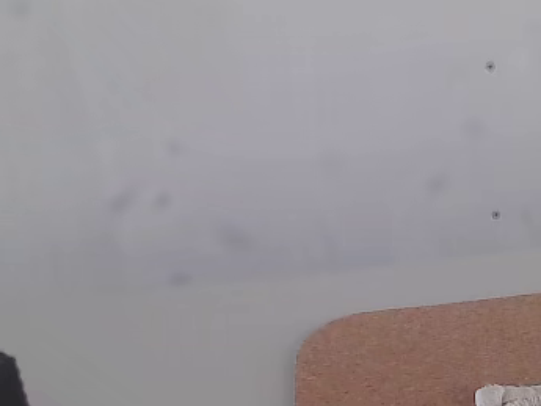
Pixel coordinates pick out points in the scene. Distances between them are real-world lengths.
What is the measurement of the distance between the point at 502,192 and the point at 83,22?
406 millimetres

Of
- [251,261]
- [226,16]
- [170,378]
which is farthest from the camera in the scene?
[251,261]

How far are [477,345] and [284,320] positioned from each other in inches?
4.22

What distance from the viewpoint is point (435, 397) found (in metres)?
0.396

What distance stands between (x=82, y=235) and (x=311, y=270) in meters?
0.224

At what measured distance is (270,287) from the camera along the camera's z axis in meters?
0.498

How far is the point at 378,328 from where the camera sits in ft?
1.472

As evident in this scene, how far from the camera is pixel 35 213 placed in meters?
0.802

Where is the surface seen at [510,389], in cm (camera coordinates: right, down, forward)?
(11.0, 8.7, 38.3)

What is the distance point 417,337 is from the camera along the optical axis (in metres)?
0.435

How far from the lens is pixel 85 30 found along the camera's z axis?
70.9 centimetres

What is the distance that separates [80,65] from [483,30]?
13.62 inches

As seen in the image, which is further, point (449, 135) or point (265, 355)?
point (449, 135)

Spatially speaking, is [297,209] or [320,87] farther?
[297,209]

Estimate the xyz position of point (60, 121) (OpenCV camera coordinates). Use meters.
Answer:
(-0.192, -0.073, 0.753)

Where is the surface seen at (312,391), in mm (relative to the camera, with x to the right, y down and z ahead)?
(20, 92, 414)

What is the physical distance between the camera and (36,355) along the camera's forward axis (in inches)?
18.69

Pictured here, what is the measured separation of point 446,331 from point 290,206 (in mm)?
364

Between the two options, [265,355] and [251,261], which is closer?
[265,355]

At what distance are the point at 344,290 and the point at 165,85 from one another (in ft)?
1.046

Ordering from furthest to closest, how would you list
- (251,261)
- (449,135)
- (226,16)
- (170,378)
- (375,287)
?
(251,261)
(449,135)
(226,16)
(375,287)
(170,378)

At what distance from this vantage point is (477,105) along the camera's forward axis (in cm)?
73.1

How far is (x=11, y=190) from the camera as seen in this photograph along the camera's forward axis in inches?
31.14
